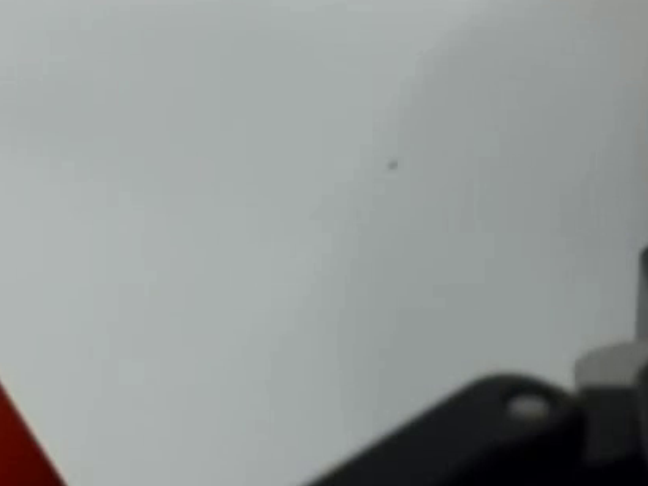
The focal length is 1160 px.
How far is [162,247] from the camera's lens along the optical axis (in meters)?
0.302

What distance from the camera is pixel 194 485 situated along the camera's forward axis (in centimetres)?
32.6

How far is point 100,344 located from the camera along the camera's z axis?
12.20 inches

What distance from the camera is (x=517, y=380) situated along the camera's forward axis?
122 mm

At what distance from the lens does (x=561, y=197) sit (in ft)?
0.998

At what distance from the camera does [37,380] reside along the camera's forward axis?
0.312 meters

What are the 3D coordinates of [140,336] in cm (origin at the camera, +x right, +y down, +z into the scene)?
(-4.6, 2.4, 30.9)

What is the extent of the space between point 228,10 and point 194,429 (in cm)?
11.3

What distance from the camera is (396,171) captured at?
299mm

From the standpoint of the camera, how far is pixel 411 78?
0.290 meters

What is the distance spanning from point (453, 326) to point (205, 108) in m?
0.089

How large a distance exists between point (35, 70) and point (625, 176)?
0.150 meters

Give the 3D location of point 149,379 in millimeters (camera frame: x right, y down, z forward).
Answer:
(-44, 35, 314)

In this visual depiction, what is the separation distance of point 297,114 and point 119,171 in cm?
4.5

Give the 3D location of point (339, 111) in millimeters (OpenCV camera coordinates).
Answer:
(4, -33, 292)

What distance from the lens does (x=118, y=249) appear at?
0.301 metres

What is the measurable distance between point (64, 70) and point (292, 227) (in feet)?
0.217
